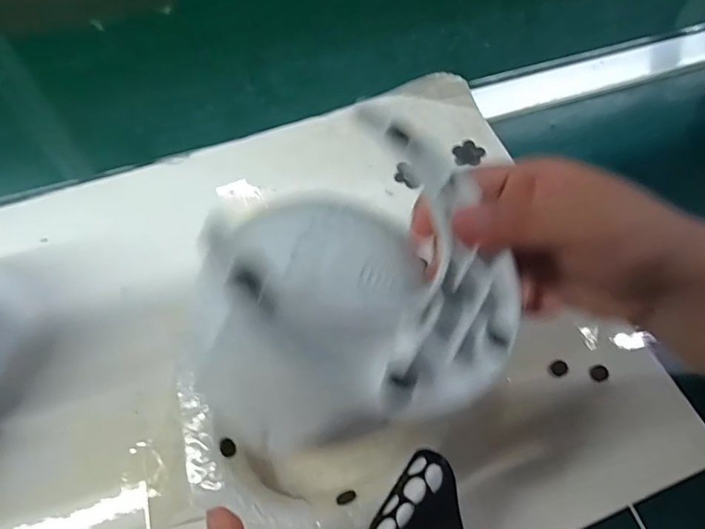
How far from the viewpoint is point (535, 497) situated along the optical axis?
0.269 metres

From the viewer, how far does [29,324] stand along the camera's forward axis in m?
0.325

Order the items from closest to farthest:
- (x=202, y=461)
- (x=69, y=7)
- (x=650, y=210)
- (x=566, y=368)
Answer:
(x=650, y=210)
(x=202, y=461)
(x=566, y=368)
(x=69, y=7)

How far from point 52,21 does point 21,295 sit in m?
0.546

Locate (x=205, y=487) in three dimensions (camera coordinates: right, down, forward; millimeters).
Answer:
(-74, 113, 240)

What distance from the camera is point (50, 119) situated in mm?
807

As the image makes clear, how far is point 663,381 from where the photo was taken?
0.973 ft

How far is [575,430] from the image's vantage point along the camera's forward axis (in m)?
0.287

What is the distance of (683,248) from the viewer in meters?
0.189

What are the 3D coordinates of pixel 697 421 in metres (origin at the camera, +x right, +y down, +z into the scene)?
(0.208, 0.095, 0.286)

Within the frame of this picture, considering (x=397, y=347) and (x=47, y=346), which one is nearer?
(x=397, y=347)

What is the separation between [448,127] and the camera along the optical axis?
401 millimetres

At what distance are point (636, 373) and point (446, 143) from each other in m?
0.218

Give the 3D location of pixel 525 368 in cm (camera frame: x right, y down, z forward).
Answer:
(11.0, 6.6, 30.3)

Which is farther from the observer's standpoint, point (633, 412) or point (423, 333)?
point (633, 412)

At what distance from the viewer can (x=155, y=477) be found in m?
0.272

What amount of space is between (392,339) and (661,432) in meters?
0.225

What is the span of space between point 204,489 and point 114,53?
0.749 metres

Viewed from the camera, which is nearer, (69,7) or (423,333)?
(423,333)

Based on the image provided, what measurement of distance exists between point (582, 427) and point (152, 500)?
255 millimetres

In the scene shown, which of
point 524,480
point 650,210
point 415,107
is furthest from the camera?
point 415,107

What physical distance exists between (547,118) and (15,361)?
44.6 centimetres

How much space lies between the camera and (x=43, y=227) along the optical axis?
1.173 ft
